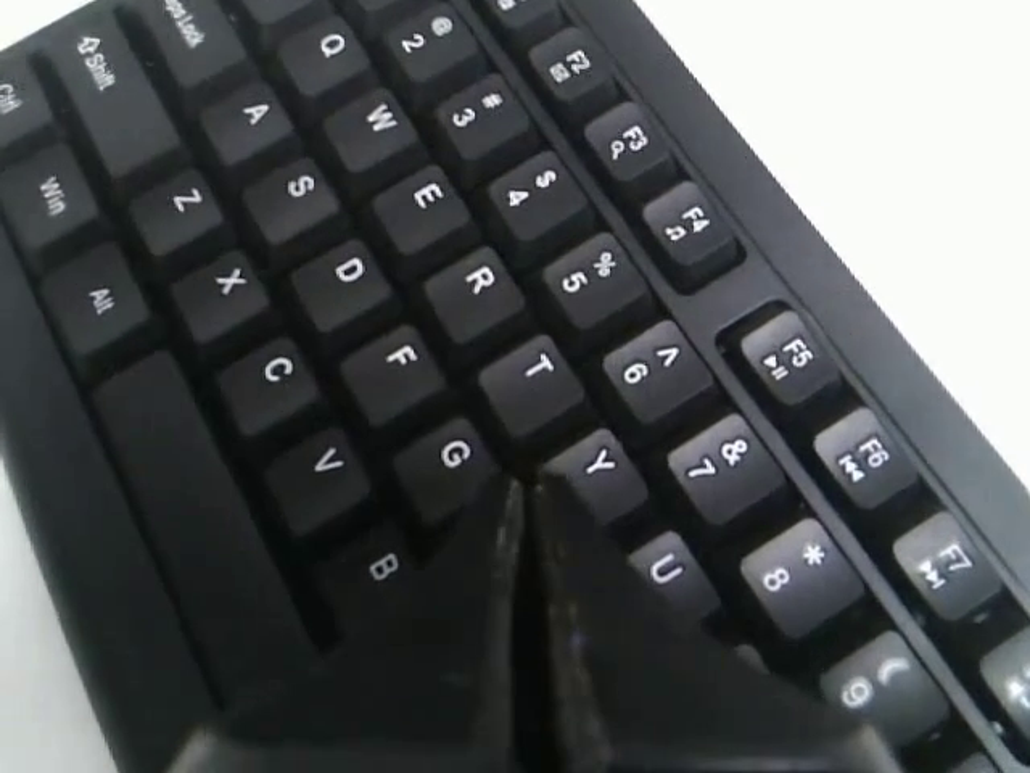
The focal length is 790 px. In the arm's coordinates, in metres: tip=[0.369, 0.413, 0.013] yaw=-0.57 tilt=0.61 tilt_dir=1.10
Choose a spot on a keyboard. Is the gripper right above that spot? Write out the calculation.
Keyboard: at (348, 261)
Where the gripper would land: (525, 576)
Error right in the picture ≈ -0.032 m
Error up in the picture ≈ 0.053 m
Picture right, in the arm's axes = (cos(yaw), sin(yaw)) = (cos(-0.57), sin(-0.57)) = (0.842, -0.540)
Picture up, in the arm's axes = (-sin(yaw), cos(yaw)) = (0.540, 0.842)
Move = error right × picture right + error up × picture up = -0.032 × (0.842, -0.540) + 0.053 × (0.540, 0.842) = (0.002, 0.062) m
New position = tip + move = (0.369, 0.413) + (0.002, 0.062) = (0.371, 0.475) m
Length of the move = √(0.002² + 0.062²) = 0.062 m
Lined up (within 0.02 m)? 0.062 ≥ 0.02, so no
